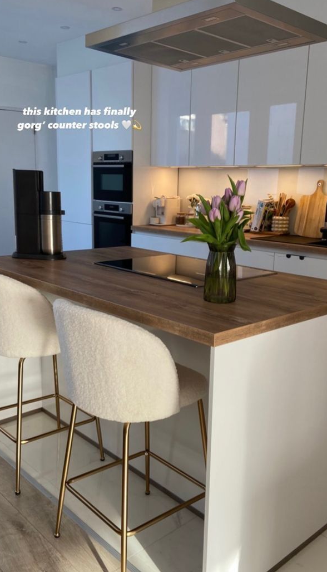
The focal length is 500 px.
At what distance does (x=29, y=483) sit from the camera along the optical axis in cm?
227

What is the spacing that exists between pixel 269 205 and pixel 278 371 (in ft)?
8.83

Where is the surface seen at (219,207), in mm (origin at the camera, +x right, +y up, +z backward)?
(175, 245, -1564)

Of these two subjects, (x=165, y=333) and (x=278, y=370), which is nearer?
(x=278, y=370)

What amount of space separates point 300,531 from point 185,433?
0.56m

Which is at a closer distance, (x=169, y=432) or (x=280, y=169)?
(x=169, y=432)

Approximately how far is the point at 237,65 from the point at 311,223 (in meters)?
1.34

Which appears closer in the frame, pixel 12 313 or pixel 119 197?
pixel 12 313

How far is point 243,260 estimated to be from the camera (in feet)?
12.3

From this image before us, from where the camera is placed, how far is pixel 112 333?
1.44 m

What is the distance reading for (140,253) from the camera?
2888 millimetres

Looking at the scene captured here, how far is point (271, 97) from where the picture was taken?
3680mm

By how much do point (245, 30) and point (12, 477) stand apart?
7.17 feet

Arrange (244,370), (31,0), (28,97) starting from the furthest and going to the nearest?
(28,97), (31,0), (244,370)

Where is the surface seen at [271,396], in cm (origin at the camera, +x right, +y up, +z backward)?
(35, -35, -160)

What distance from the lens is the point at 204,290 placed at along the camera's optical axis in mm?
1739

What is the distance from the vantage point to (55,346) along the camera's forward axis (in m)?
2.15

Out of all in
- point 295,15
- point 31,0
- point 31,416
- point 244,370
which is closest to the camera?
point 244,370

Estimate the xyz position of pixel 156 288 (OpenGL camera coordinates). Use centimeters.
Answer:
(-3, -1, -192)

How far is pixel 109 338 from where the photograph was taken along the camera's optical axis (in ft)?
4.77

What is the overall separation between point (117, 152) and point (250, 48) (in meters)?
2.56

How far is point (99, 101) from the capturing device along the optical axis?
15.7ft

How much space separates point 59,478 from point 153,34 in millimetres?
1983
